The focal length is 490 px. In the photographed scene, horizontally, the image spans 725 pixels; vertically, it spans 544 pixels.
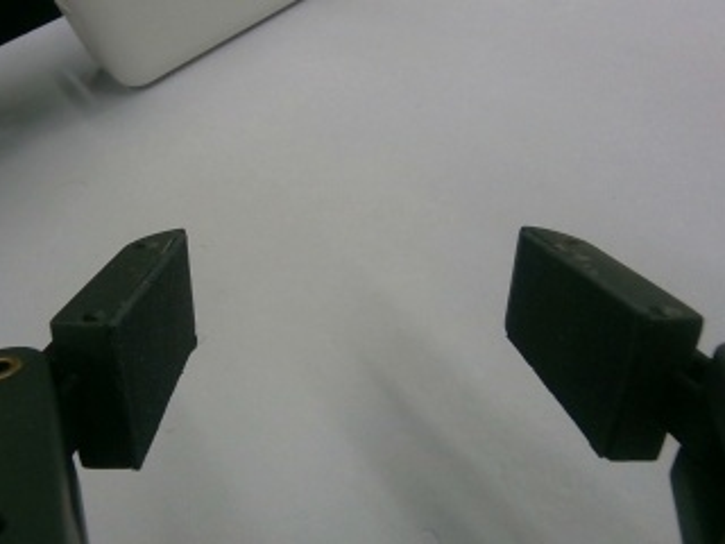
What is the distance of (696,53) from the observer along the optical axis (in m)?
0.255

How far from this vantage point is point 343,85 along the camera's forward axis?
0.295 m

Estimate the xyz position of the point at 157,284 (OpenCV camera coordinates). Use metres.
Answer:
(-0.036, 0.002, 0.082)

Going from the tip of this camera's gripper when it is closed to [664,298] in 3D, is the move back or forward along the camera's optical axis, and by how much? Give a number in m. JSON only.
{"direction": "back", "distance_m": 0.032}

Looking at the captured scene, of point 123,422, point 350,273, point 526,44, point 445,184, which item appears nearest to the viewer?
point 123,422

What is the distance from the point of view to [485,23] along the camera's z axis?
1.019 ft

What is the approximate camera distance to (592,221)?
19.9cm

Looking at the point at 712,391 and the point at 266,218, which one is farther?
the point at 266,218

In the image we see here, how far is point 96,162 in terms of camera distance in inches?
11.40

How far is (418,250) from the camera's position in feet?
0.668

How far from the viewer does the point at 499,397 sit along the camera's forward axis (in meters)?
0.159

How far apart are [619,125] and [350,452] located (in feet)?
0.615

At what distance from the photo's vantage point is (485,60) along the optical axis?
28.5 cm

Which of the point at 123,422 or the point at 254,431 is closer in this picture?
the point at 123,422

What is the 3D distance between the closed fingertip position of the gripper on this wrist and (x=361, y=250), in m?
0.097

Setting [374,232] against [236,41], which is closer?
[374,232]

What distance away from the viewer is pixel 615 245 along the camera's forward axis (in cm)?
19.1

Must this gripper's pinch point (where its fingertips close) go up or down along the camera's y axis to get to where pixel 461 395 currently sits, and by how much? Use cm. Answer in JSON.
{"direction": "down", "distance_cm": 3.1}

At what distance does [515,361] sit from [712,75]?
0.180 metres

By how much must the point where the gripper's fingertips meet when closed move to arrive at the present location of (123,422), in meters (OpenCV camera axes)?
(-0.034, 0.014, -0.042)

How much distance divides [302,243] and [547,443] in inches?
4.82

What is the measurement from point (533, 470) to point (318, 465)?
63mm

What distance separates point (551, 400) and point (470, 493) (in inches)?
1.52

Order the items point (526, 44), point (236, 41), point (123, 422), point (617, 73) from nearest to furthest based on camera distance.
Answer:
point (123, 422) < point (617, 73) < point (526, 44) < point (236, 41)

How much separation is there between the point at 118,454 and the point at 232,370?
0.109 m

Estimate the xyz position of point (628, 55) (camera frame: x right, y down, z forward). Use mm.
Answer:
(135, -111, 264)

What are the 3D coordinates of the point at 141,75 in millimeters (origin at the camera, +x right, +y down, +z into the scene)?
(-153, -136, 326)
